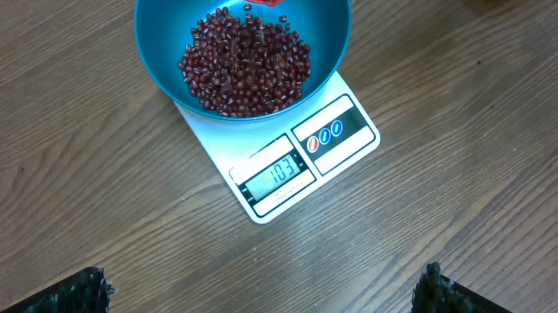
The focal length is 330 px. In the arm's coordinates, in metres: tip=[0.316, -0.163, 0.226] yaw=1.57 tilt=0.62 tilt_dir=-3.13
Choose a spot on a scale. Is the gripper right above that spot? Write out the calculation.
Scale: pixel (346, 126)
Spot straight below the gripper: (267, 244)
Offset right in the picture ≈ 0.077 m
Offset up in the picture ≈ 0.115 m
Picture right, in the arm's axes = (cos(yaw), sin(yaw)) = (cos(1.57), sin(1.57)) = (0.001, 1.000)
Picture up, in the arm's axes = (-sin(yaw), cos(yaw)) = (-1.000, 0.001)
Move = offset right * picture right + offset up * picture up = 0.077 * (0.001, 1.000) + 0.115 * (-1.000, 0.001) = (-0.115, 0.077) m
New position = tip + move = (0.316, -0.163) + (-0.115, 0.077) = (0.201, -0.086) m
Distance to move = sqrt((-0.115)^2 + 0.077^2) = 0.138 m
Lined up (within 0.02 m)? 0.138 >= 0.02, so no
